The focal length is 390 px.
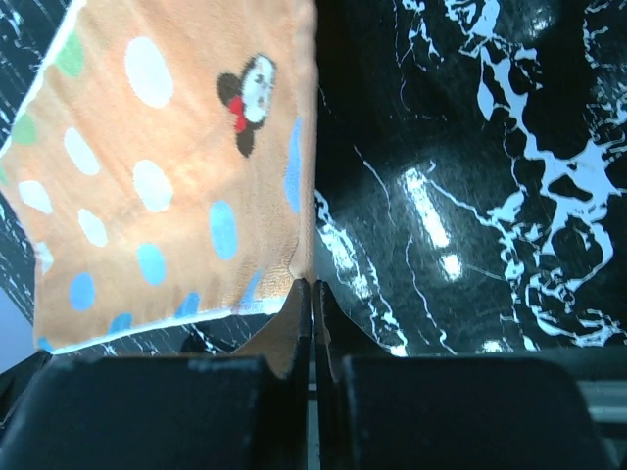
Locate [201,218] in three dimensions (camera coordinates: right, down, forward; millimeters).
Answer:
(-82, -14, 272)

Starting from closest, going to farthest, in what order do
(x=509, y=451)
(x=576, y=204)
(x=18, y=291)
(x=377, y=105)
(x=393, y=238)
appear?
(x=509, y=451)
(x=576, y=204)
(x=377, y=105)
(x=393, y=238)
(x=18, y=291)

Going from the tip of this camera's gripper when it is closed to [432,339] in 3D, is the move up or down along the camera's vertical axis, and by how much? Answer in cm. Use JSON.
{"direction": "down", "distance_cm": 4.6}

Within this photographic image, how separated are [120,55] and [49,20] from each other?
9.4 centimetres

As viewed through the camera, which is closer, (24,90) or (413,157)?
(413,157)

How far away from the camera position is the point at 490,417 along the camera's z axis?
0.031 m

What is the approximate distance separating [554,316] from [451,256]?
0.202 feet

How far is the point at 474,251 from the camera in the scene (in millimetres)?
208

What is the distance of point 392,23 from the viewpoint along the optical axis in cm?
17.6

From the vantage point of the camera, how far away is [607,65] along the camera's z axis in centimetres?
14.6

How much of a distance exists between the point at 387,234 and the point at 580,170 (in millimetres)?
101

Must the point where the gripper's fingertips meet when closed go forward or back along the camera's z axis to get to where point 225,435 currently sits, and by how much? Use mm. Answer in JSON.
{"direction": "back", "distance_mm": 111}

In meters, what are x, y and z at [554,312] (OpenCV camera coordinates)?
(0.126, 0.039, 0.202)

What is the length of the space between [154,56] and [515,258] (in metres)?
0.243

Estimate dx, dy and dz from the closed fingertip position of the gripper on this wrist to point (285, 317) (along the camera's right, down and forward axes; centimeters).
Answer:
(-0.7, 0.2, -4.5)

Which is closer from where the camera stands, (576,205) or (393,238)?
(576,205)

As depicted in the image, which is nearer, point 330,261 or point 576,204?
point 576,204

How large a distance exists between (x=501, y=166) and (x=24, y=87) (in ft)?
1.340

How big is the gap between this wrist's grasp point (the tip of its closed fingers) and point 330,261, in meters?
0.115

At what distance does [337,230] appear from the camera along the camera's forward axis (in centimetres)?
24.8

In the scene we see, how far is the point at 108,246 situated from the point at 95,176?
76mm

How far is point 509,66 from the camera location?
16.1 centimetres

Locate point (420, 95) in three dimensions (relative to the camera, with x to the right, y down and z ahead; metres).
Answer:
(0.050, -0.069, 0.184)

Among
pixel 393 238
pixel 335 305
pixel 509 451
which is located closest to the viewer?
pixel 509 451

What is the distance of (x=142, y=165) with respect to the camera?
287 millimetres

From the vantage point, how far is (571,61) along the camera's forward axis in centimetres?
15.0

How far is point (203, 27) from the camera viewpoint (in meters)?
0.213
